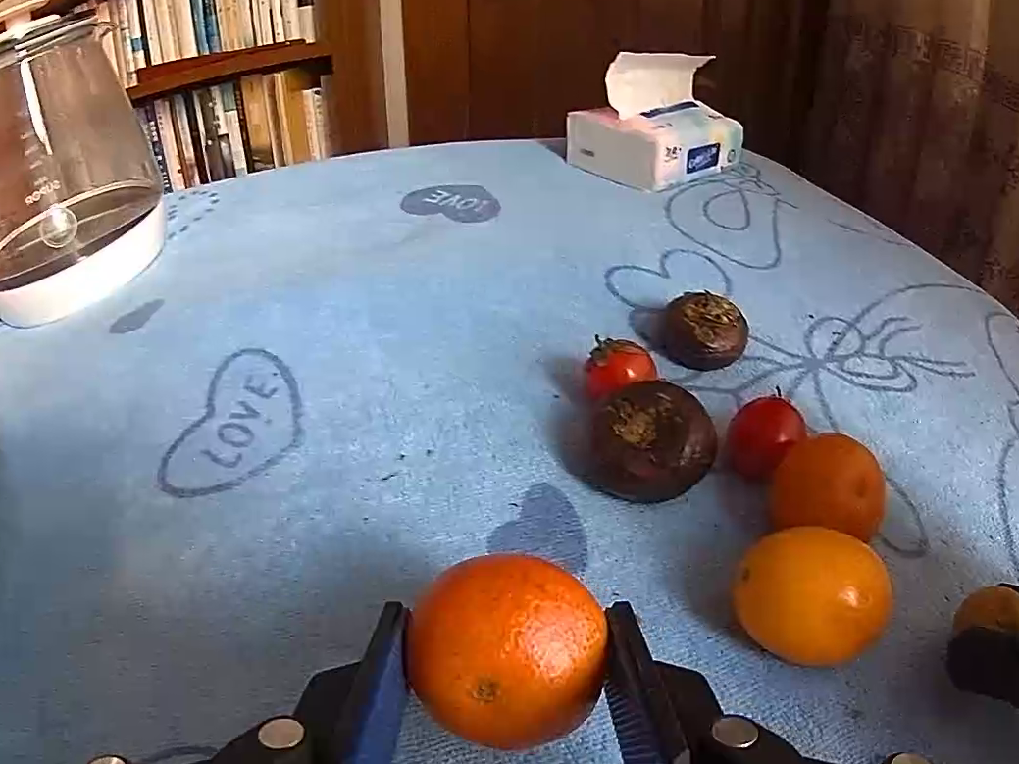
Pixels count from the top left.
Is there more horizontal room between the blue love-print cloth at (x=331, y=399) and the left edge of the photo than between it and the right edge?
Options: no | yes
no
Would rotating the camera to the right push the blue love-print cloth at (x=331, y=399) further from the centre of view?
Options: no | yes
yes
